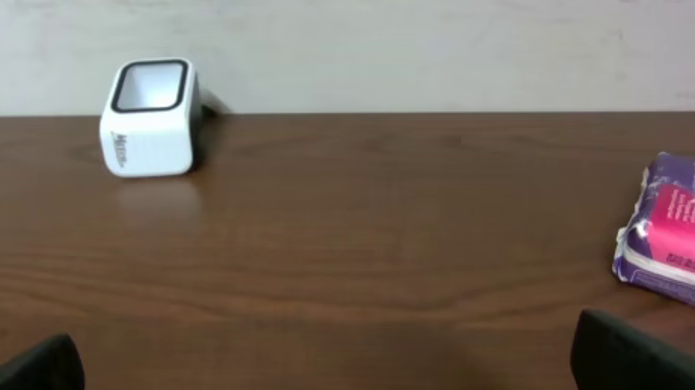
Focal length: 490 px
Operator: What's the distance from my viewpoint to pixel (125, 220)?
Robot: ~16.7 inches
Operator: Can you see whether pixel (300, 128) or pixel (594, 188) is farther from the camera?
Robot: pixel (300, 128)
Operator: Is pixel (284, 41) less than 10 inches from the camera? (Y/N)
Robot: N
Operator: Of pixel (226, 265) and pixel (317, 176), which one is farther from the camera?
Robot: pixel (317, 176)
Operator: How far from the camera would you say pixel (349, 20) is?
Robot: ~21.8 inches
